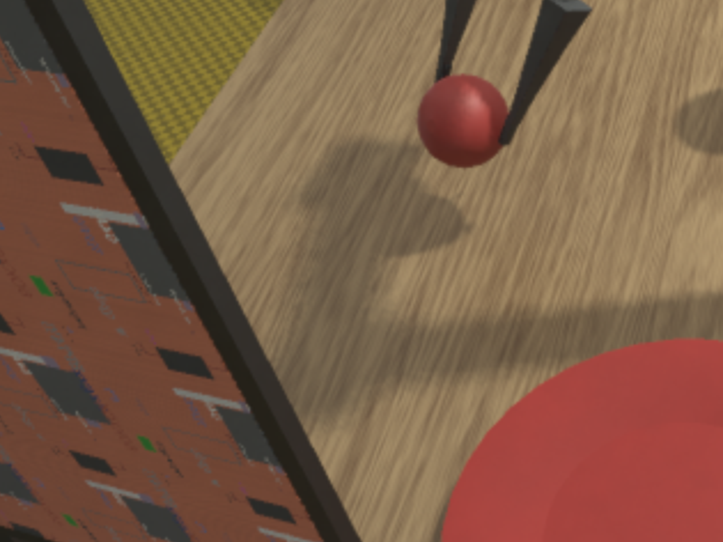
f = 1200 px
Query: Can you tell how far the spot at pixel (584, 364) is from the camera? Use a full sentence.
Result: The estimated depth of the spot at pixel (584, 364) from the camera is 0.750 m.
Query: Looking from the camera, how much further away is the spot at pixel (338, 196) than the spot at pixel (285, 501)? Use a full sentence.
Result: Along the optical axis, the spot at pixel (338, 196) is offset behind the spot at pixel (285, 501) by 0.525 m.
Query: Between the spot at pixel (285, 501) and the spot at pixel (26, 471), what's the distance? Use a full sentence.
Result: The actual distance between the spot at pixel (285, 501) and the spot at pixel (26, 471) is close to 0.142 m.
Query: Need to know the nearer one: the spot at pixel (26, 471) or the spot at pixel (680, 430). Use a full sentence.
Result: Comparing the spot at pixel (26, 471) and the spot at pixel (680, 430), the smaller distance from the camera belongs to the spot at pixel (26, 471).
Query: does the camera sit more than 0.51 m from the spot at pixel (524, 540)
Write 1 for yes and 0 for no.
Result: 1
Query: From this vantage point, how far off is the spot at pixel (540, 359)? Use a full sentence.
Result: Seen from the camera, the spot at pixel (540, 359) lies at a depth of 0.786 m.
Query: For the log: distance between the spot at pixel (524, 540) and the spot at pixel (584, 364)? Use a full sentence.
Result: Measured point to point, the spot at pixel (524, 540) and the spot at pixel (584, 364) are 0.123 m apart.
